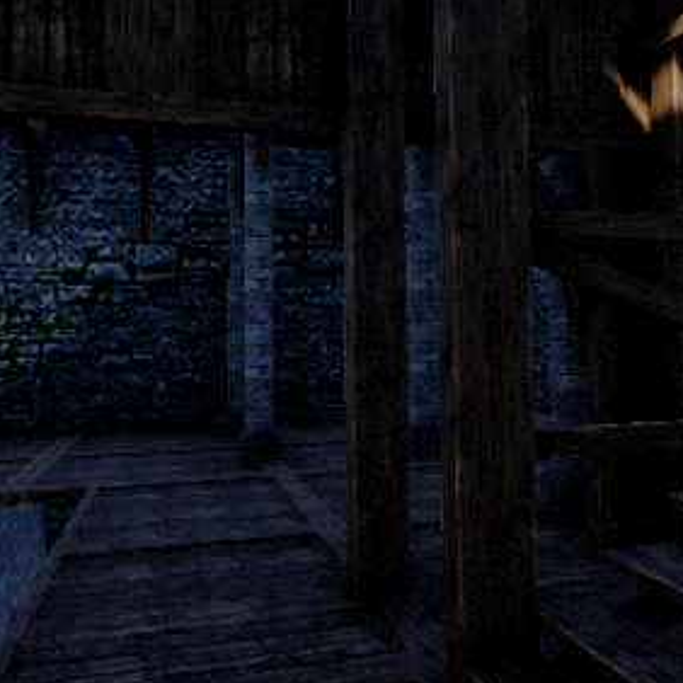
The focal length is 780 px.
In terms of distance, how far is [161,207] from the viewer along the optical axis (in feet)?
54.1

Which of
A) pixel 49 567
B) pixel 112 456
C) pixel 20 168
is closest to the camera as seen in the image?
pixel 49 567

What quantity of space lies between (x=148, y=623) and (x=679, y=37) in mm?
5115

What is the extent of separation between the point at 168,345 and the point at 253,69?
11.7 meters

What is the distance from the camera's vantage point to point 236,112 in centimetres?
498

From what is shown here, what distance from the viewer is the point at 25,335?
16.0m

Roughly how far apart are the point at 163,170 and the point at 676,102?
12.9m

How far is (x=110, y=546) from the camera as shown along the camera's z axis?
6537 mm

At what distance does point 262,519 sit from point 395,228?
11.9ft

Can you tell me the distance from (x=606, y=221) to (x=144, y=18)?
3.22 m

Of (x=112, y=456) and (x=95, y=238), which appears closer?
(x=112, y=456)

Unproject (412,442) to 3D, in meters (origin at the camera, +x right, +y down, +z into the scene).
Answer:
(1.10, 1.45, 11.41)

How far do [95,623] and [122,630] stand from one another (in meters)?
0.24

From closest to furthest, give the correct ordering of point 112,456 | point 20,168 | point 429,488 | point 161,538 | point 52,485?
point 161,538 < point 429,488 < point 52,485 < point 112,456 < point 20,168

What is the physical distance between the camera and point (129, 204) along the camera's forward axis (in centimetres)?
1638

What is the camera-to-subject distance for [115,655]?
4.35 metres

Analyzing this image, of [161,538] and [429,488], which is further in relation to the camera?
[429,488]

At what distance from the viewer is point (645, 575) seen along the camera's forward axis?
2.98m

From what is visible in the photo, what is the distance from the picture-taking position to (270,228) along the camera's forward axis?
11068 millimetres

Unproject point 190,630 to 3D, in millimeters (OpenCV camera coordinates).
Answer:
(-837, 1643, 4644)

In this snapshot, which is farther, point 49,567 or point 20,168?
point 20,168

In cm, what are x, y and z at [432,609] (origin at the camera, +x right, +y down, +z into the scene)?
(58, 162, 477)

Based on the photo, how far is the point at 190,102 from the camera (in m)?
4.92
